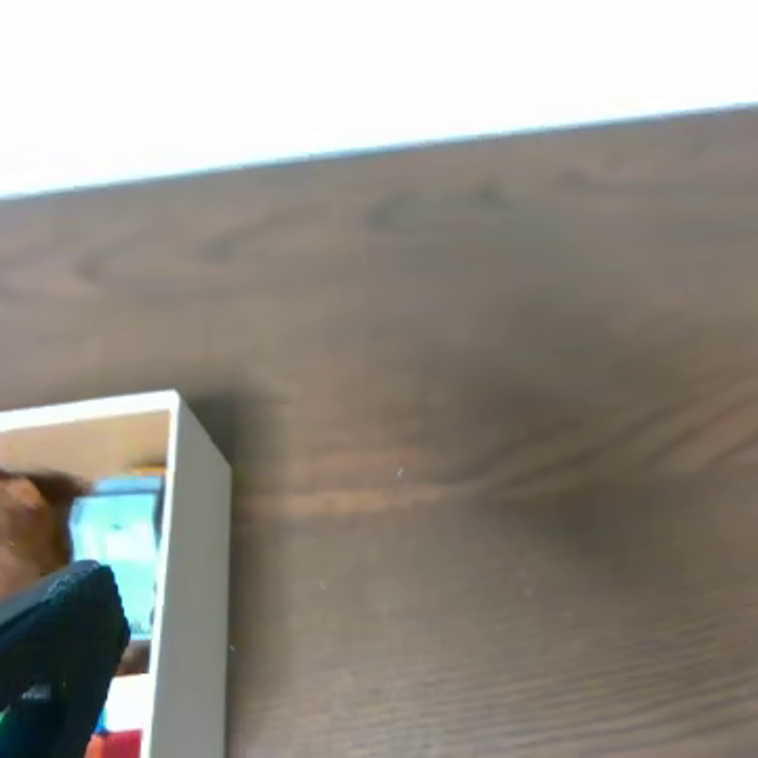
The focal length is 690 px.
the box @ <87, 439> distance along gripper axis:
256 millimeters
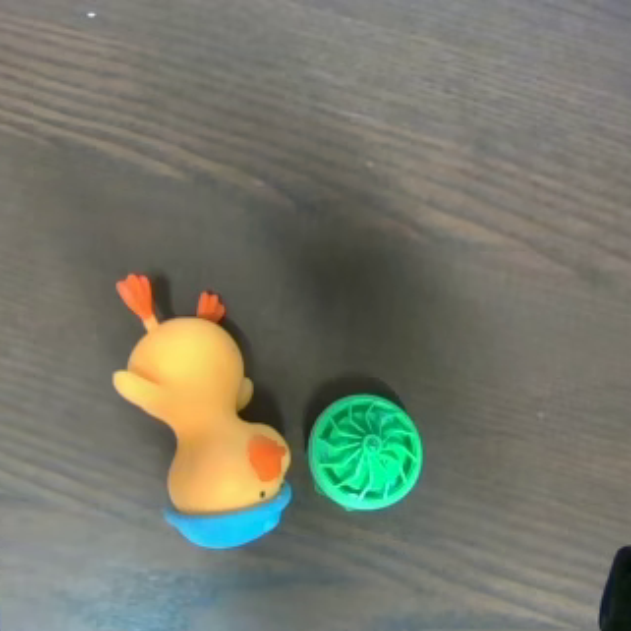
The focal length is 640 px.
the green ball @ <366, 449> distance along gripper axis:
164 millimeters
